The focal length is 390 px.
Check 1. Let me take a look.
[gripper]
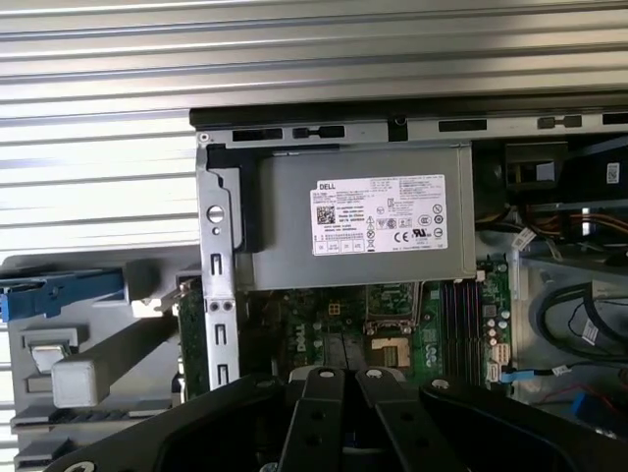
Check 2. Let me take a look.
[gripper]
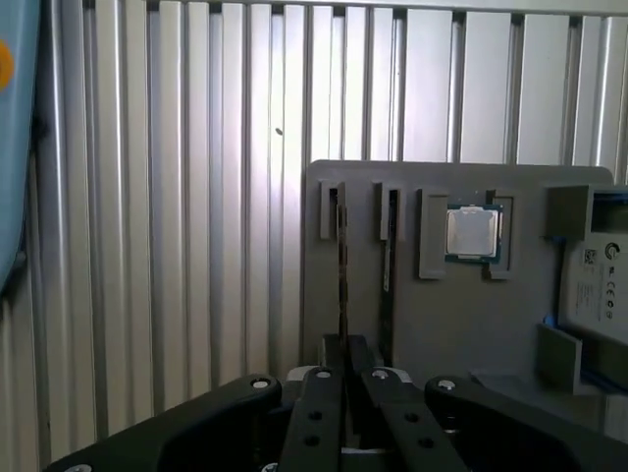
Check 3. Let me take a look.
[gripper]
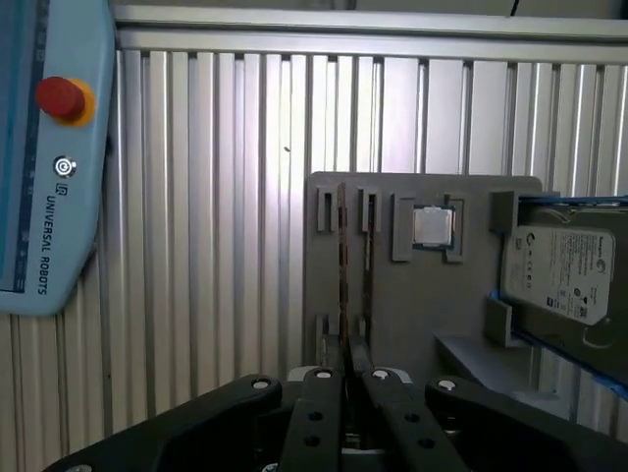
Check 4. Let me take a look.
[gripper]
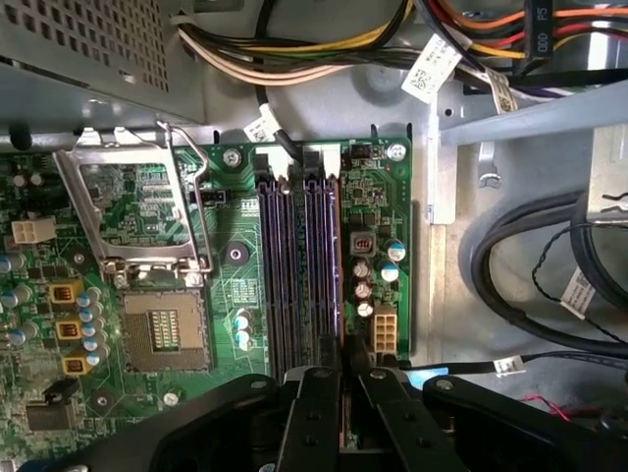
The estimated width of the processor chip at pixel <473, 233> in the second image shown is 0.03 metres.
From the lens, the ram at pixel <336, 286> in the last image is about 0.17 metres away.
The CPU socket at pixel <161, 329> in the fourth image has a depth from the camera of 0.19 metres.
